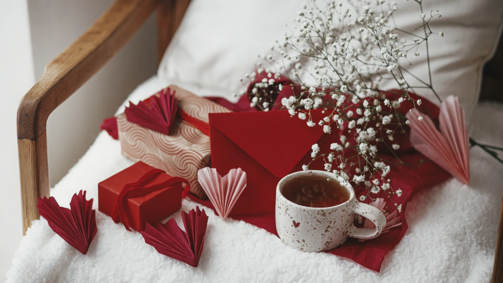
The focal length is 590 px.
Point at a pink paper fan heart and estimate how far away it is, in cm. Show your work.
Pixel: (444, 139)
Endpoints: (418, 111), (464, 182)
Size in the image = sqrt((464 - 418)^2 + (182 - 111)^2) = 85 px
Physical size ≈ 10.8 cm
Depth = focal length * physical size / size in the image = 590 * 10.8 / 85 = 75.0 cm
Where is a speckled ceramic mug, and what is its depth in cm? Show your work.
Pixel: (322, 218)
Endpoints: (276, 215), (385, 223)
Size in the image = sqrt((385 - 276)^2 + (223 - 215)^2) = 109 px
Physical size ≈ 11.6 cm
Depth = focal length * physical size / size in the image = 590 * 11.6 / 109 = 62.8 cm
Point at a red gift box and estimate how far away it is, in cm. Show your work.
Pixel: (143, 197)
Endpoints: (98, 199), (188, 189)
Size in the image = sqrt((188 - 98)^2 + (199 - 189)^2) = 91 px
Physical size ≈ 10.3 cm
Depth = focal length * physical size / size in the image = 590 * 10.3 / 91 = 66.8 cm
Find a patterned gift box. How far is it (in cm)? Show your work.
Pixel: (175, 144)
Endpoints: (122, 153), (230, 111)
Size in the image = sqrt((230 - 122)^2 + (153 - 111)^2) = 116 px
Physical size ≈ 14.8 cm
Depth = focal length * physical size / size in the image = 590 * 14.8 / 116 = 75.3 cm
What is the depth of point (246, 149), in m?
0.689
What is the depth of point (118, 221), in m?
0.669
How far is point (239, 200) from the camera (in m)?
0.696
